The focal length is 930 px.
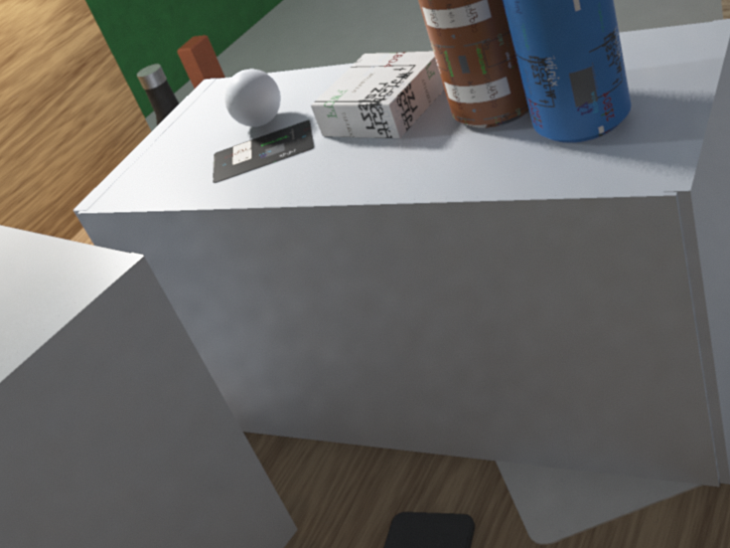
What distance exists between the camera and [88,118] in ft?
4.472

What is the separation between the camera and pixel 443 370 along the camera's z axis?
0.721 metres

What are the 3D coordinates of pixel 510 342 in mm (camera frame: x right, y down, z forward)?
(105, 49, 671)

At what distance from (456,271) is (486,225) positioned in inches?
1.99

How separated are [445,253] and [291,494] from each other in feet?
0.975

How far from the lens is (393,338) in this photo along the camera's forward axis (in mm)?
719

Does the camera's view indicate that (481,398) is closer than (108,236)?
Yes

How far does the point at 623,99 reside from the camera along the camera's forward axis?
0.603m

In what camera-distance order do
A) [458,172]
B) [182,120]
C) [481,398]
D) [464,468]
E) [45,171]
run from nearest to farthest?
[458,172], [481,398], [464,468], [182,120], [45,171]

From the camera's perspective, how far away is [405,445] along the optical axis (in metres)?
0.806

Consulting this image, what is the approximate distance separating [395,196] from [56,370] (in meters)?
0.247

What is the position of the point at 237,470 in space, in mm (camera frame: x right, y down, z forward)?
(-98, 151, 716)

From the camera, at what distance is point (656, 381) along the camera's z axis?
2.098 feet

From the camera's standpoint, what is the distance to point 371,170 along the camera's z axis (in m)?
0.673

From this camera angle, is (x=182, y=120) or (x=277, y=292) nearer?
(x=277, y=292)

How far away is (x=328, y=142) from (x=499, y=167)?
0.164 m

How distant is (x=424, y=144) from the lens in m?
0.679

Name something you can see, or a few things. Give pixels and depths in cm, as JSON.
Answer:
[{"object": "box", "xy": [379, 95], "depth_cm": 69.8}, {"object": "ball", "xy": [252, 97], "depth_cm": 76.3}, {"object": "card", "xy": [262, 151], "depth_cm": 75.3}]
